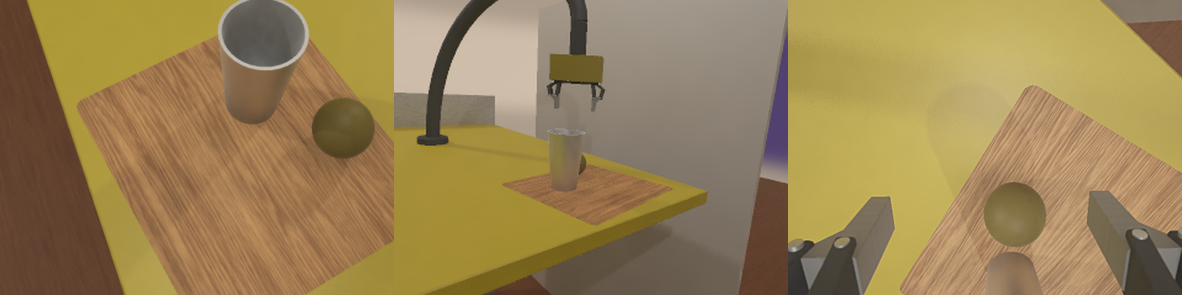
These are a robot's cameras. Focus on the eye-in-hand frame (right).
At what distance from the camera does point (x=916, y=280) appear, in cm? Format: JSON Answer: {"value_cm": 33.7}
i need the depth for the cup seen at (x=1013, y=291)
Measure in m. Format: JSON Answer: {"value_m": 0.270}
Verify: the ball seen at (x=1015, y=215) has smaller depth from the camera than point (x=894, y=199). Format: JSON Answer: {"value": true}
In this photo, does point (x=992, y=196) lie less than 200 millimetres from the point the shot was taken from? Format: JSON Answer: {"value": false}
